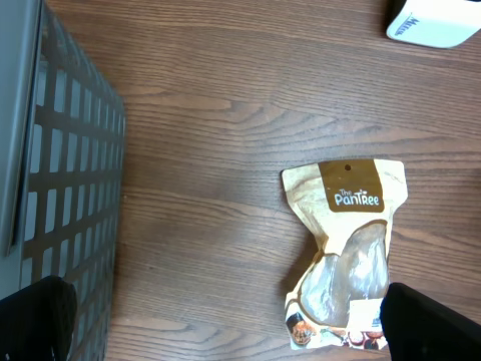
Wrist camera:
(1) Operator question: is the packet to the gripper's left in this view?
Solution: nope
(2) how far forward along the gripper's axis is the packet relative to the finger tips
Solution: approximately 260mm
